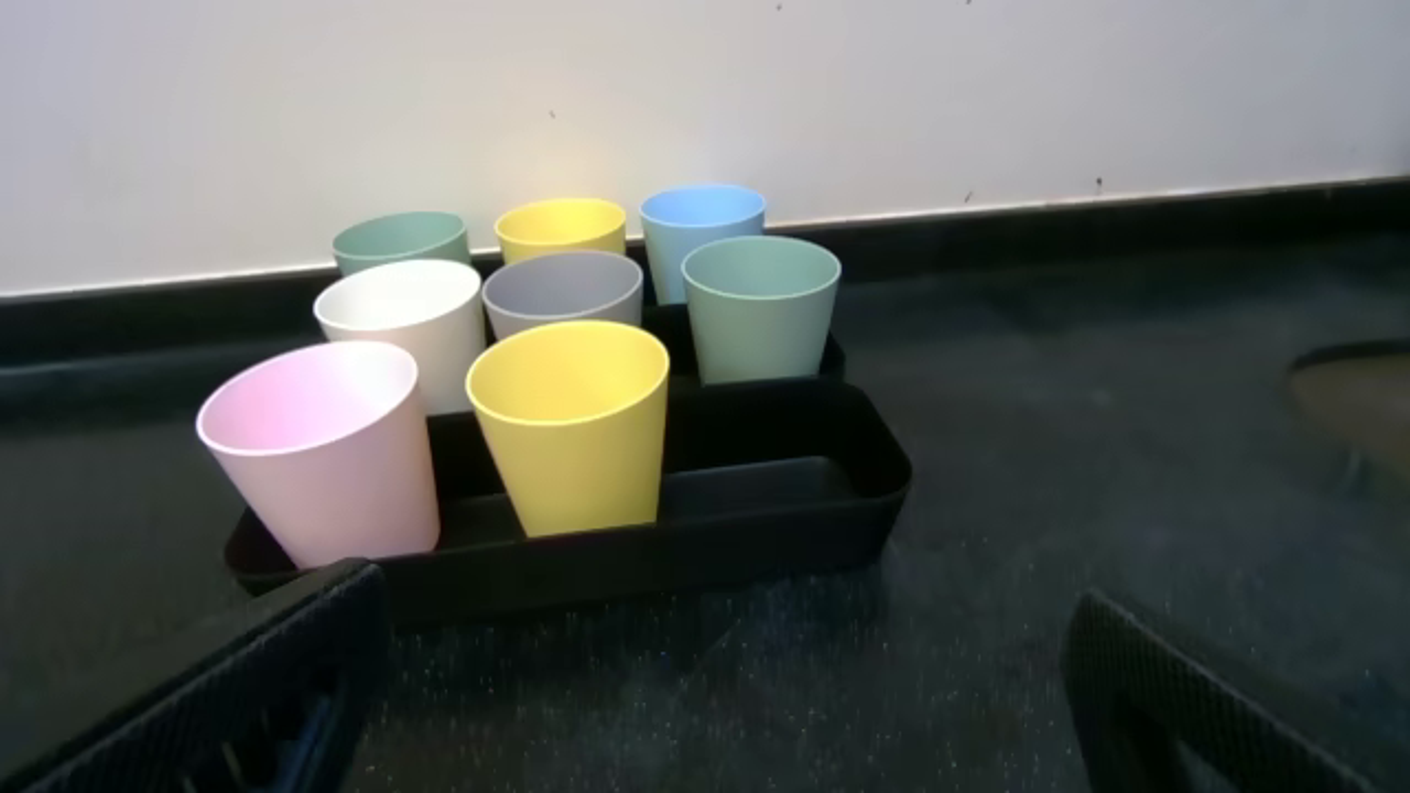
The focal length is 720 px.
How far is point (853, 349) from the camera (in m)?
0.447
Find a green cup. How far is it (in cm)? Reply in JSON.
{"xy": [761, 278], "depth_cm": 37.3}
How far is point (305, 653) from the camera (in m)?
0.081
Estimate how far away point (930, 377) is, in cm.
41.7
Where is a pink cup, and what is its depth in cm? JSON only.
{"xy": [320, 397], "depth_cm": 28.9}
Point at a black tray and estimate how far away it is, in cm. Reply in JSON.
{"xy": [785, 481], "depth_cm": 33.5}
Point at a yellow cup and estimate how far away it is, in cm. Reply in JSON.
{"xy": [565, 384], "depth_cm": 30.3}
